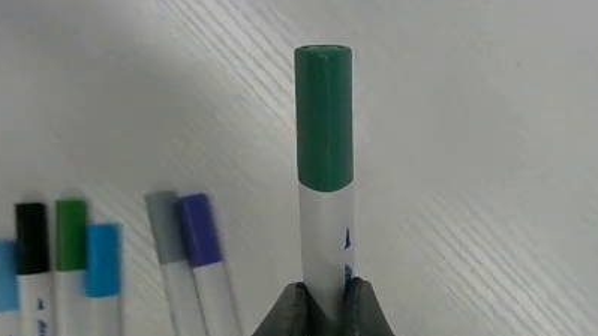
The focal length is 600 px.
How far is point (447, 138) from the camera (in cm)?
24.8
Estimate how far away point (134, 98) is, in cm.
24.8
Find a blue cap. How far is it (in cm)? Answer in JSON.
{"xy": [104, 278], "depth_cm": 24.7}
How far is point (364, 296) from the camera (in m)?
0.130
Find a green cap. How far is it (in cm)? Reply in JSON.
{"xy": [71, 210], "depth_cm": 24.6}
